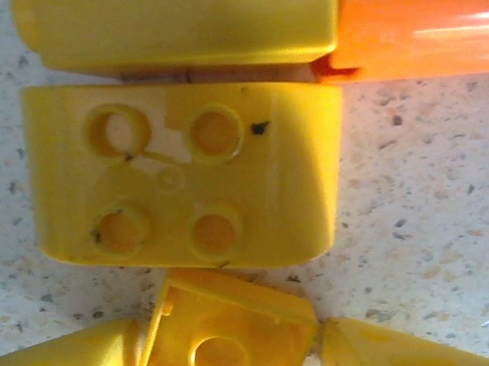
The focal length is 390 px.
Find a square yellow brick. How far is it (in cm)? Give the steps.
Pixel: (101, 11)
Edge pixels: (13, 11), (335, 11)
Span in pixels = 335 - 13 = 322 px
Actual span ~ 4.1 cm
Depth = focal length * actual span / span in pixels = 390 * 4.1 / 322 = 5.0 cm
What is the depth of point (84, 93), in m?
0.061
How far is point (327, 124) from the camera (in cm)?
6.9
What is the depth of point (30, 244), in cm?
9.1
